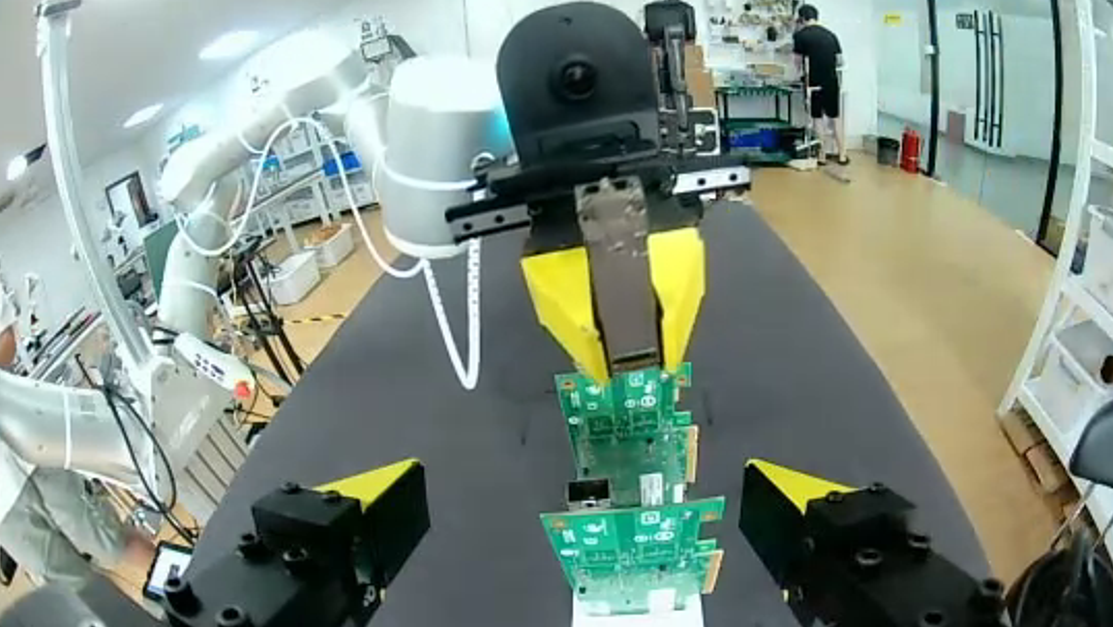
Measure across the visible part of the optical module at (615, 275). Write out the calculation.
Real span: about 1.4 cm
Opposite edges: (589, 278), (651, 271)
Span in the image = sqrt((651 - 589)^2 + (278 - 271)^2) = 62 px
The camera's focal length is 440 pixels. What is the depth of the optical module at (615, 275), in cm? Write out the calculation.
Depth = focal length * real span / span in the image = 440 * 1.4 / 62 = 9.9 cm
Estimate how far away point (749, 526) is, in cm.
10.5
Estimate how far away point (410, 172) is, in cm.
30.8
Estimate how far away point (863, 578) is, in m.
0.055
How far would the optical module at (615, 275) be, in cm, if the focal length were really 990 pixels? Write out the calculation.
Depth = focal length * real span / span in the image = 990 * 1.4 / 62 = 22.4 cm
